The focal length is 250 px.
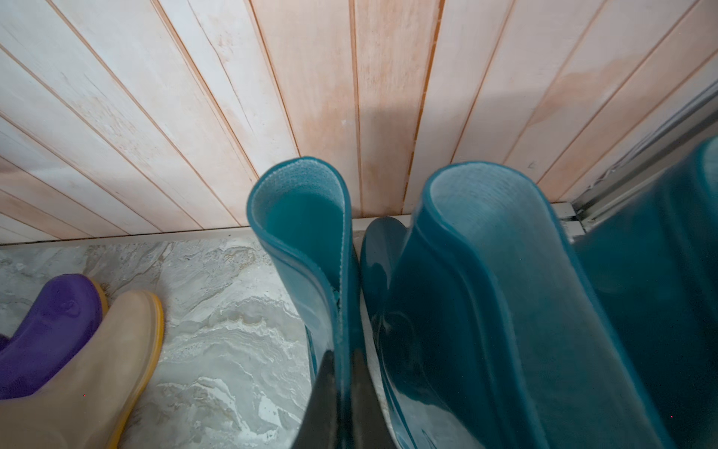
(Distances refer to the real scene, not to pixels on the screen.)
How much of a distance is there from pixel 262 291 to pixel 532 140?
1.250 feet

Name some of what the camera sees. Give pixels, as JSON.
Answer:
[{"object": "teal boot", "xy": [299, 233]}]

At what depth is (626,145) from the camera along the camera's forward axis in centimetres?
27.5

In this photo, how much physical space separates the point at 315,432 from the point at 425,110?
254 millimetres

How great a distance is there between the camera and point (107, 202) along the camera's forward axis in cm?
37.8

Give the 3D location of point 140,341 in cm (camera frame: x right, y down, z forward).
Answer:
(-26.1, 14.3, 32.0)

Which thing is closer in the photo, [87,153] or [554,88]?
[554,88]

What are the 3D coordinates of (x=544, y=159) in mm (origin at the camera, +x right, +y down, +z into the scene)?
(236, -68, 295)

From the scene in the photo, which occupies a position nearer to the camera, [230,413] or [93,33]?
[93,33]

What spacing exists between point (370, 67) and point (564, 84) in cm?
17.3

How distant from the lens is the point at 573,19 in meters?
0.183

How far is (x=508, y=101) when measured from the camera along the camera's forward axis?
9.37 inches

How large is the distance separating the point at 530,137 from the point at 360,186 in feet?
0.649

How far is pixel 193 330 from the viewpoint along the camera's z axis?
0.350 metres

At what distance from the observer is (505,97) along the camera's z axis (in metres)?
0.234

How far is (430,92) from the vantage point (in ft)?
0.764

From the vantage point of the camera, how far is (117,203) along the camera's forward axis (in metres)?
0.380

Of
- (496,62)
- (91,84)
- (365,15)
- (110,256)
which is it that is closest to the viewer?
(365,15)
